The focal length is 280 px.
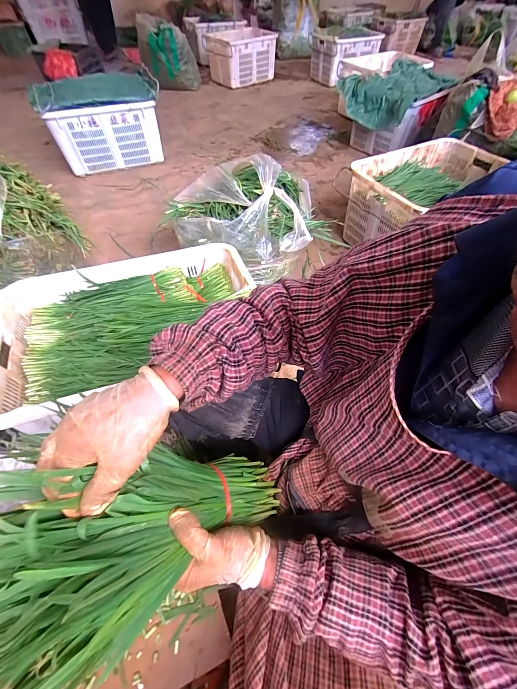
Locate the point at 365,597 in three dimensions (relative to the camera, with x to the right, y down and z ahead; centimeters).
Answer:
(10.5, 24.7, 26.8)

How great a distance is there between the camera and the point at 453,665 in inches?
8.92

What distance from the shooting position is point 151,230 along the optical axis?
4.585 ft

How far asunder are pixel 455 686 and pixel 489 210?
14.96 inches

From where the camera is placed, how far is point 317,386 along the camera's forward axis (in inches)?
17.44

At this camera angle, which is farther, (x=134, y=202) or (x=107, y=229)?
(x=134, y=202)

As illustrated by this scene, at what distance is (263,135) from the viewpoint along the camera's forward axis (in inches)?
77.11

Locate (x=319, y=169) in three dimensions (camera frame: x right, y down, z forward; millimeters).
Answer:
(379, -1068, 1726)

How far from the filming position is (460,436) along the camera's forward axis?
0.188 meters

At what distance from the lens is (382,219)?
1076 millimetres

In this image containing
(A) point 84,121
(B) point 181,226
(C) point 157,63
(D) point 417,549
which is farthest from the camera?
(C) point 157,63

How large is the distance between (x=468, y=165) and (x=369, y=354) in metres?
1.396

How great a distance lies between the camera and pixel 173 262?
857 mm

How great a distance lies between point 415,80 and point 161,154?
1.506 metres

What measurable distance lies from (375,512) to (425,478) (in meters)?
0.078

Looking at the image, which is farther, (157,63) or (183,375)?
(157,63)

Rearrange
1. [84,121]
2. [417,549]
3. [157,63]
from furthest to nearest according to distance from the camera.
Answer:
[157,63], [84,121], [417,549]

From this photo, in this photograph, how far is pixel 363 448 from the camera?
31.0cm

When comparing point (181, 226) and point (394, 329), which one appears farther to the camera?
point (181, 226)

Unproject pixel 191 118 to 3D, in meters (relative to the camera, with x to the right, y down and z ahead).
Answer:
(-0.489, -1.669, 2.124)

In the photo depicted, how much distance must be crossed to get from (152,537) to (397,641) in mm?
242

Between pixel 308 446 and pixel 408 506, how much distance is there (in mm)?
206

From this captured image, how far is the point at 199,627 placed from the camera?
16.67 inches
